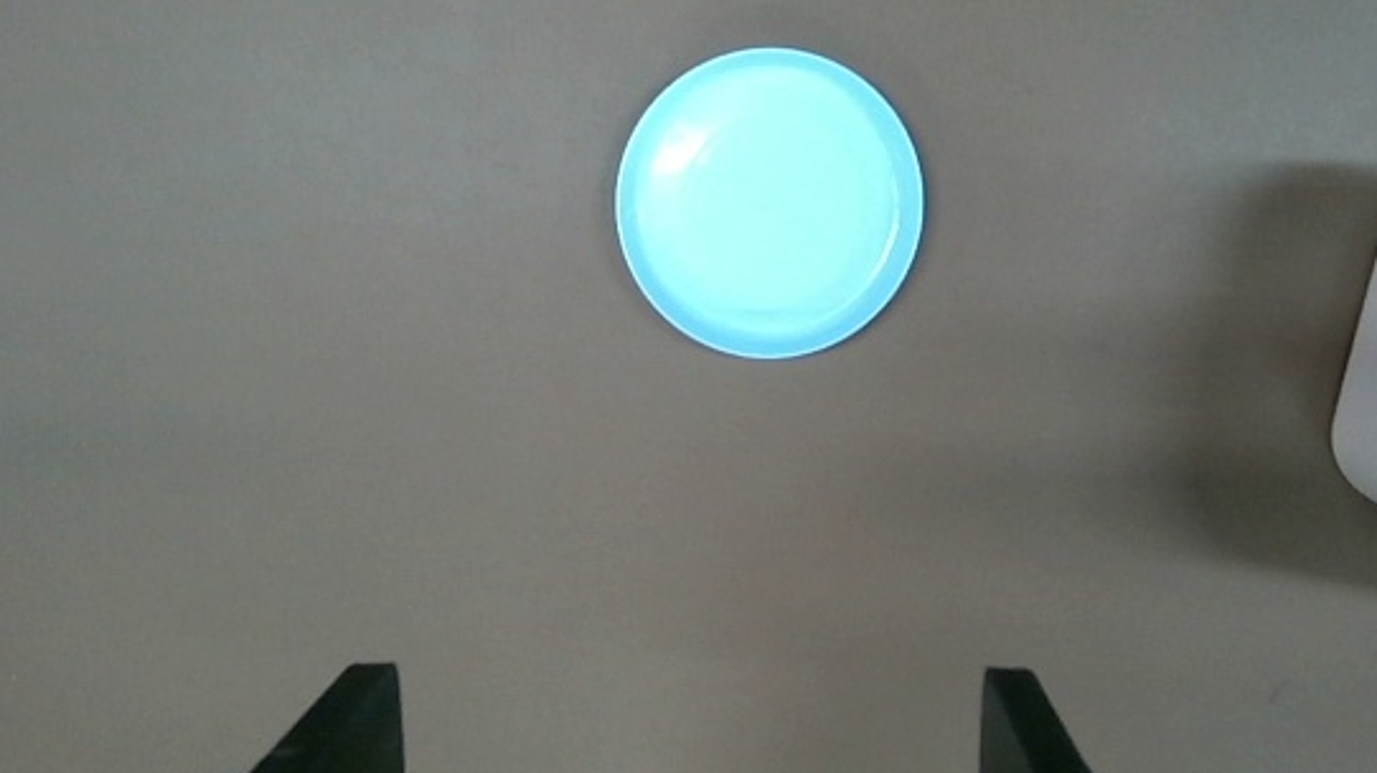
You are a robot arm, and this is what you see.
Does the width of the blue plate seen at x=771, y=194 exceed 440 mm? Format: JSON Answer: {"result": false}
Looking at this photo, what's the depth of the blue plate seen at x=771, y=194, in mm? Format: JSON Answer: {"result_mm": 605}
